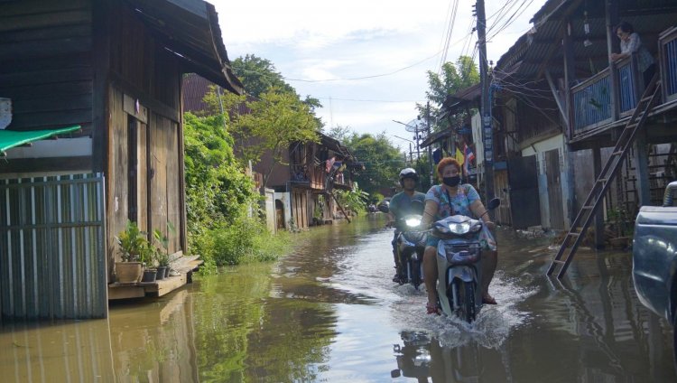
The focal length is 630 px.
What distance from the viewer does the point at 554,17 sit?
41.2 ft

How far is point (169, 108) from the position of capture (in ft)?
39.1

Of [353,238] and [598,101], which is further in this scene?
[353,238]

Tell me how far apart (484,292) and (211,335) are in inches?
116

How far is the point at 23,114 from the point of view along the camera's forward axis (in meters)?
8.66

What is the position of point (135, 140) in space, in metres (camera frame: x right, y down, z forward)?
(-3.12, -0.78, 9.76)

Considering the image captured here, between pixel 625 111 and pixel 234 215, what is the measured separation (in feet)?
33.4

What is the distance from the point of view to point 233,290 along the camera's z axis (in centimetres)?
1042

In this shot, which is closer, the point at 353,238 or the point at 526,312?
the point at 526,312

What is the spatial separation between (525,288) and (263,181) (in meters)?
25.5

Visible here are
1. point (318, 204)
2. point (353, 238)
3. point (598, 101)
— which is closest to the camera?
point (598, 101)

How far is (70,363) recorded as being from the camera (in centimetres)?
572

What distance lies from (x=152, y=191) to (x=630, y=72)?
8244mm

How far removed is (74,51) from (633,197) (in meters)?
13.2

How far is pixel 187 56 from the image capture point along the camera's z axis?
11.8 meters

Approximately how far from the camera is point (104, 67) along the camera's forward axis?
8.35 m

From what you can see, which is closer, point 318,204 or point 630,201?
point 630,201

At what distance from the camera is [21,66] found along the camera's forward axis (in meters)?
8.70

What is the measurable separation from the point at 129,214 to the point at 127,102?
5.60 ft

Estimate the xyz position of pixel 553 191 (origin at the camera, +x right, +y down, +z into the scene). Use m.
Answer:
(6.97, 0.01, 20.53)

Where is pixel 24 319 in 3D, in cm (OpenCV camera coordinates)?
(-384, 157, 777)

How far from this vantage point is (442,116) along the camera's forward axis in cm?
3142

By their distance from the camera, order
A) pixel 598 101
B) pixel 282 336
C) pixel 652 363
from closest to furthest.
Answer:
pixel 652 363
pixel 282 336
pixel 598 101
